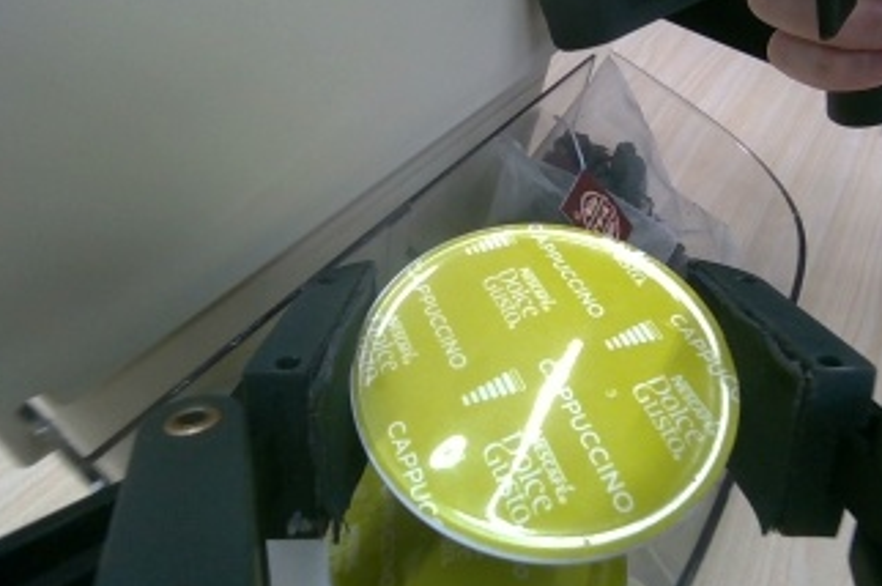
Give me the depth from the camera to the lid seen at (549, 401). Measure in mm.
70 mm

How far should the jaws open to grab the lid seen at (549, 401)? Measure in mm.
48 mm

